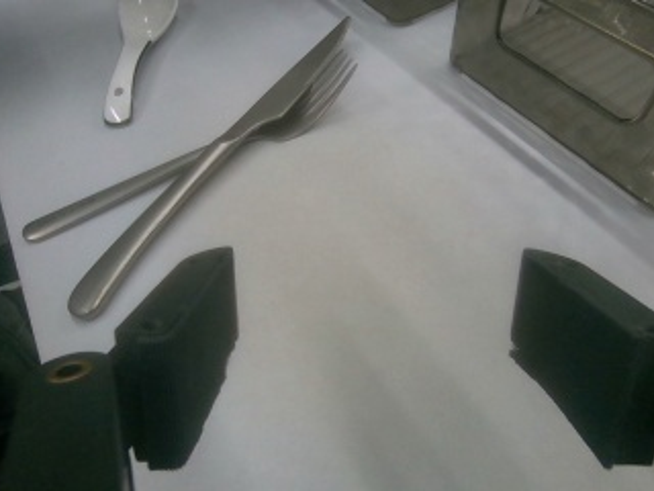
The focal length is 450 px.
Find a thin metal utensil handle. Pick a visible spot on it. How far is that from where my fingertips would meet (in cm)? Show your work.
Where the fingertips would meet: pixel (369, 271), depth ≈ 11.2 cm
Thin metal utensil handle: pixel (101, 281), depth ≈ 19.8 cm
Forward = object depth − fingertip depth = 19.8 − 11.2 = 8.6 cm
Right of the fingertips ≈ -11.3 cm
Down from the fingertips ≈ 0.9 cm
Straight-line distance = √(forward² + right² + down²) = √(8.6² + (-11.3)² + 0.9²) = 14.2 cm
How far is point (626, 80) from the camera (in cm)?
18.0
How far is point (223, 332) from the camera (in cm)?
9.1
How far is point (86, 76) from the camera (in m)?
0.288
